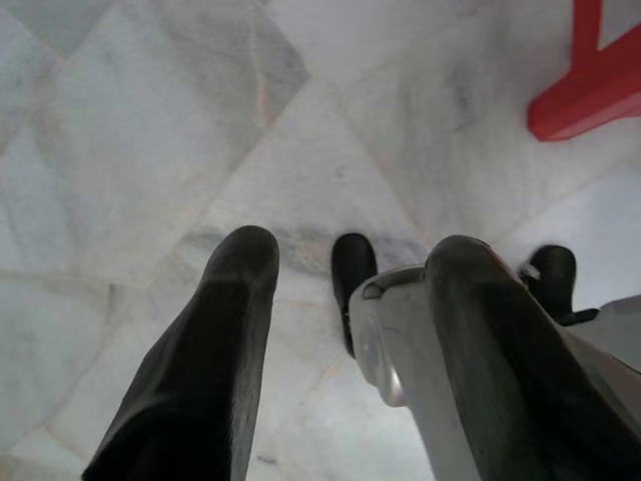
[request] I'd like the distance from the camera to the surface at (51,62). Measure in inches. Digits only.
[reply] 26.3
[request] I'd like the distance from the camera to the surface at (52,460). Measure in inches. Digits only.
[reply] 28.3
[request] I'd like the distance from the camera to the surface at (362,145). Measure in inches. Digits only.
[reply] 25.2
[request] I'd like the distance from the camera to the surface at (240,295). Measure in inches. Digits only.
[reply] 2.9
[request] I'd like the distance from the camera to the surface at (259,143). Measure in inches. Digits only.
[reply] 25.6
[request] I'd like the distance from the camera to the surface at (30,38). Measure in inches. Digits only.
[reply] 26.3
